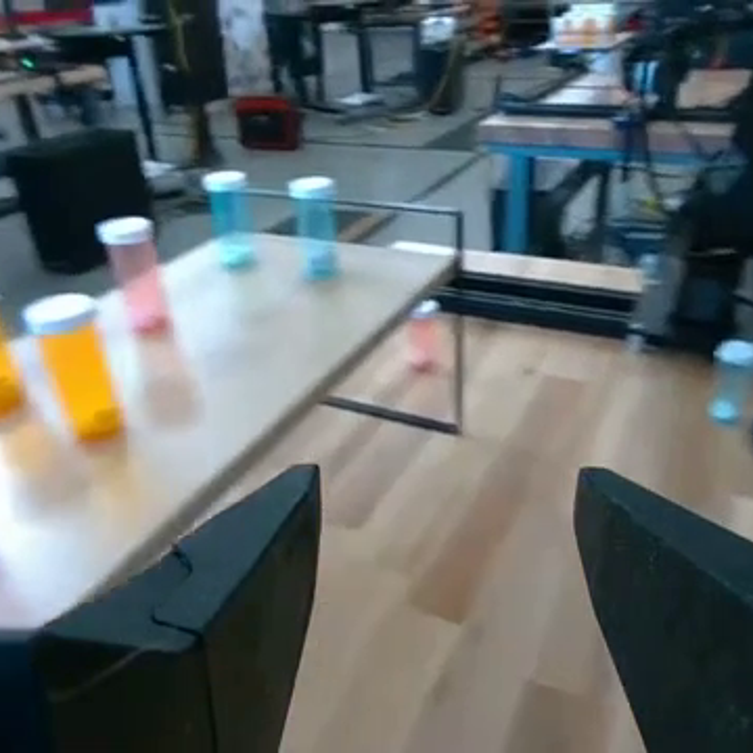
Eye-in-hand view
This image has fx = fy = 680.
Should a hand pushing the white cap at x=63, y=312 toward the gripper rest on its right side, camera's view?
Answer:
no
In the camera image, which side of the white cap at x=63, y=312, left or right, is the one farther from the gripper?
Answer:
left
